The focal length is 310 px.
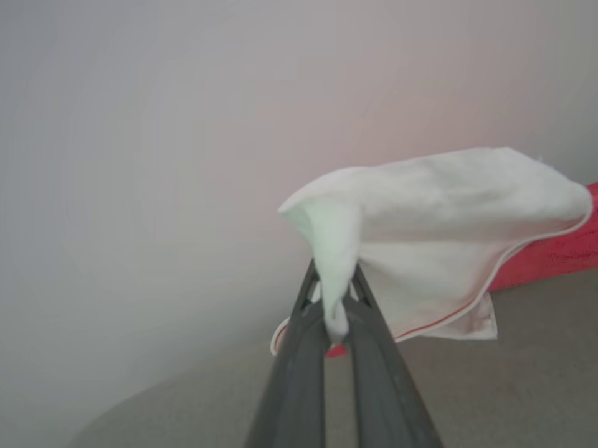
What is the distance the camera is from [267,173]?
34.0 cm

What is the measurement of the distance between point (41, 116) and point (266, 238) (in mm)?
245

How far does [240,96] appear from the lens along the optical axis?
28.7cm

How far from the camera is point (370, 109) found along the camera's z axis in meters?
0.309

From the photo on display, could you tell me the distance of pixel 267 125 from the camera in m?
0.307

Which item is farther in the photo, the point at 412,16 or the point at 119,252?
the point at 119,252

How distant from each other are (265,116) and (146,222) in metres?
0.181

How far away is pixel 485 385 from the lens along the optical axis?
22.0 cm

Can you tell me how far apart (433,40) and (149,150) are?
0.294m

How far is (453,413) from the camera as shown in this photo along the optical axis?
0.214 metres

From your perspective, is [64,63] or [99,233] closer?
[64,63]

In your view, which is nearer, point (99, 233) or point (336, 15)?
point (336, 15)

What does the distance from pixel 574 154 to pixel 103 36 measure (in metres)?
0.563

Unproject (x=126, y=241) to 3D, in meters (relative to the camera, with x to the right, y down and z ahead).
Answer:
(-0.197, 0.020, 0.374)

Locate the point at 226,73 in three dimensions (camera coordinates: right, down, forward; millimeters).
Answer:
(-63, -133, 273)

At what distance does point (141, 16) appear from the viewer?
24.3 centimetres

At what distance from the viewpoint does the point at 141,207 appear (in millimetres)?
347

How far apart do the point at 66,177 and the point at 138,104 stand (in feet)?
0.374

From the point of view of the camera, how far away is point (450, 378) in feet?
0.762

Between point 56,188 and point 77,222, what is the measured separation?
43mm

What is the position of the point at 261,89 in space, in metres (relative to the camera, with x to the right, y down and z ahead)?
(-0.035, -0.125, 0.285)
